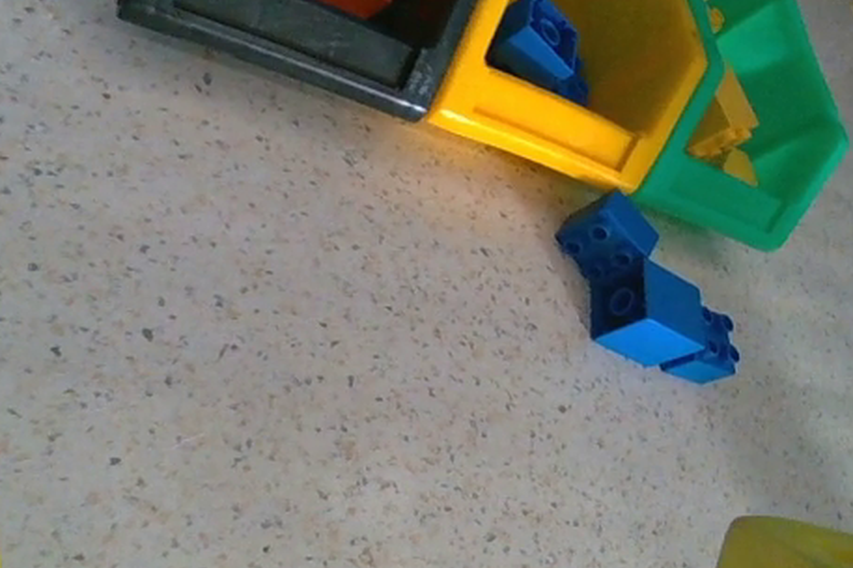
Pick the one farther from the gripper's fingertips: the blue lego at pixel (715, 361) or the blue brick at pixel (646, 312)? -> The blue lego.
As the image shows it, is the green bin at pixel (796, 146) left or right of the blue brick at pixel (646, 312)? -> Right.
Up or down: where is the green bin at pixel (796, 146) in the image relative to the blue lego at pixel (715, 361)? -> Up.
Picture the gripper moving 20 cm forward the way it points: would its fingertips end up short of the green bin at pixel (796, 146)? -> Yes.
